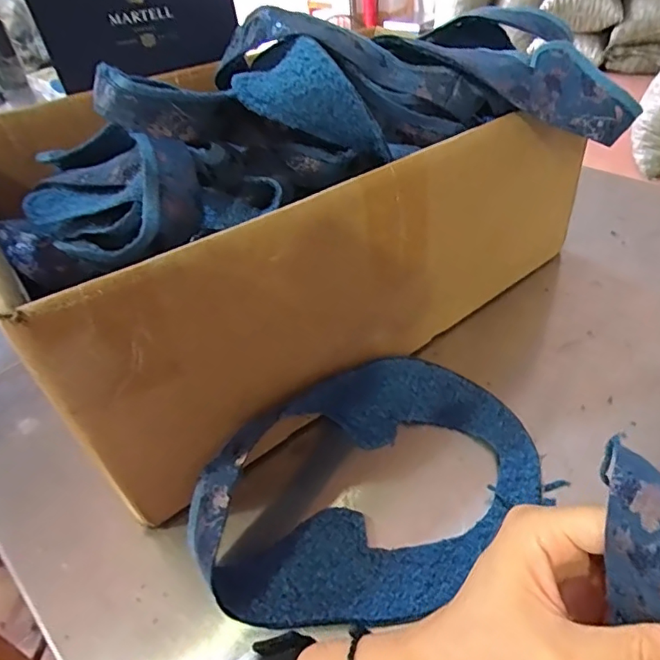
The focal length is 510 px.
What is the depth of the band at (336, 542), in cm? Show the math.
Endpoints: (190, 502), (547, 500)
Physical size ≈ 25.2 cm
Apparent size = √((547 − 190)² + (502 − 500)²) = 357 px
Depth = focal length × physical size ÷ apparent size = 510 × 25.2 ÷ 357 = 36.0 cm
